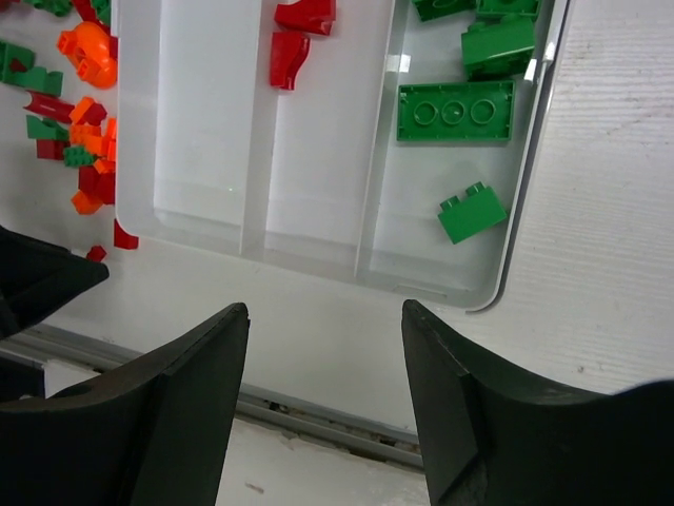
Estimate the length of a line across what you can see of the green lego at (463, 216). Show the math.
Physical span ≈ 3.1 cm
Edge pixels: (445, 227), (498, 197)
Apparent span = √((498 - 445)² + (227 - 197)²) = 61 px
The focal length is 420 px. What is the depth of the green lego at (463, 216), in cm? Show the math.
Distance = focal length × physical span / apparent span = 420 × 3.1 / 61 = 21.3 cm
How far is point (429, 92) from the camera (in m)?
0.239
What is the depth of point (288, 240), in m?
0.297
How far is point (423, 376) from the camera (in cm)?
11.0
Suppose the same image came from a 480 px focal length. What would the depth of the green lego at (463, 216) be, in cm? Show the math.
Distance = focal length × physical span / apparent span = 480 × 3.1 / 61 = 24.4 cm
